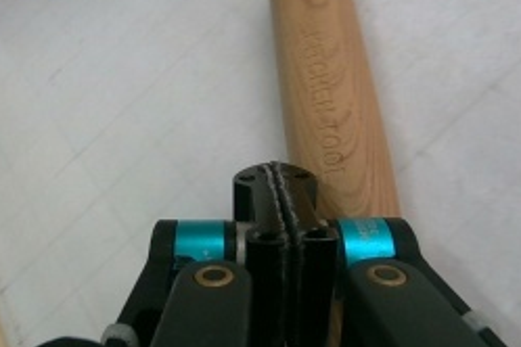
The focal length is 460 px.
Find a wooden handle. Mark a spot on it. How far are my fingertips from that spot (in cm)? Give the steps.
Where the fingertips would meet: pixel (259, 212), depth ≈ 11.2 cm
Wooden handle: pixel (335, 136), depth ≈ 11.2 cm
Ahead = object depth - fingertip depth = 11.2 - 11.2 = 0.0 cm
Right of the fingertips ≈ 1.9 cm
Down from the fingertips ≈ -1.8 cm
Total distance = √(ahead² + right² + down²) = √(0.0² + 1.9² + (-1.8)²) = 2.6 cm
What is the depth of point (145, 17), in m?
0.168
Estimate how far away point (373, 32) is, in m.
0.129
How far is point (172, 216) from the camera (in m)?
0.133
